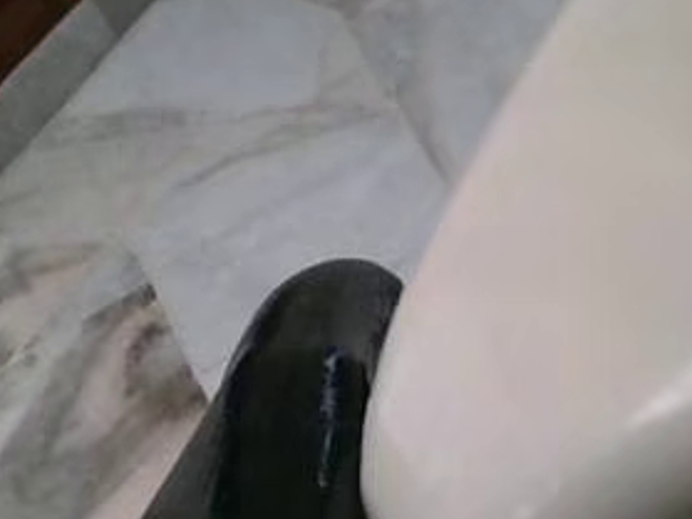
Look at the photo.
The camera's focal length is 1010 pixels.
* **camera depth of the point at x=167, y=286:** 1192 mm
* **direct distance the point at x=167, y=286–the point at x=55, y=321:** 158 mm
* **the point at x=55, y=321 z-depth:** 1242 mm
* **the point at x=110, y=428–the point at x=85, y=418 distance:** 41 mm
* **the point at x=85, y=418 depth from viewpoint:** 1122 mm
